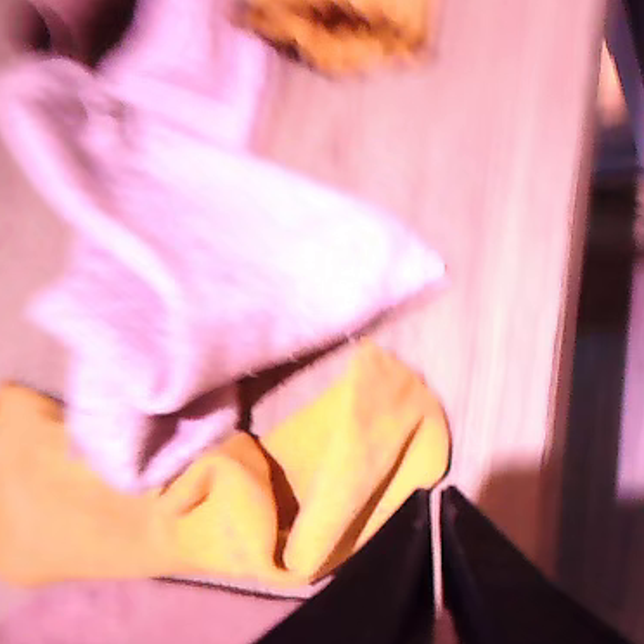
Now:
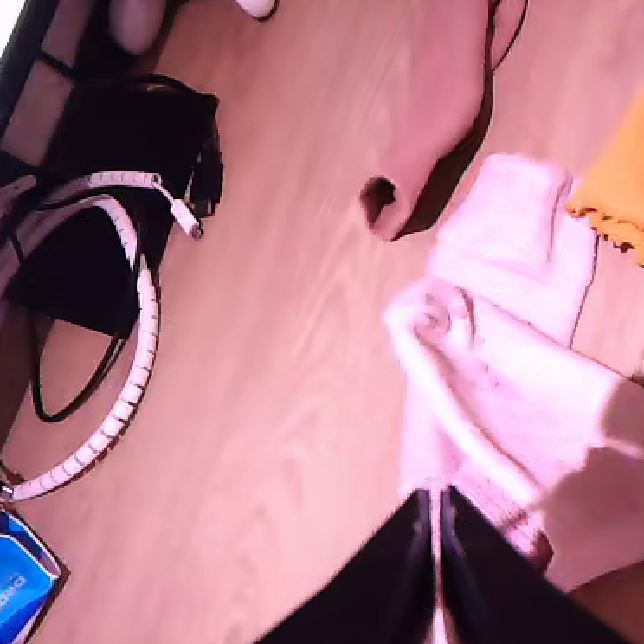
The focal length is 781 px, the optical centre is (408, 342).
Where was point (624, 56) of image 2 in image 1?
out of view
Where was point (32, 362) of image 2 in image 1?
out of view
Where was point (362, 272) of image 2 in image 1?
hidden
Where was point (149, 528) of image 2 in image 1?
out of view
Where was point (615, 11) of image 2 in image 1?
out of view
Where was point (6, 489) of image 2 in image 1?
out of view
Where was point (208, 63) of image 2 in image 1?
out of view
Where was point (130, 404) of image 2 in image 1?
out of view
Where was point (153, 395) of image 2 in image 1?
out of view
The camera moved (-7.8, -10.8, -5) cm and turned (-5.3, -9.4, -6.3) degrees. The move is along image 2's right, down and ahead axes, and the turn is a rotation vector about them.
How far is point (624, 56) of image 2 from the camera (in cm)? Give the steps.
Same point in image 1: out of view, so can't triangulate
Estimated depth ≈ 38.9 cm
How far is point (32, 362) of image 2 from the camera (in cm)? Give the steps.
Same point in image 1: out of view, so can't triangulate
Estimated depth ≈ 57.7 cm
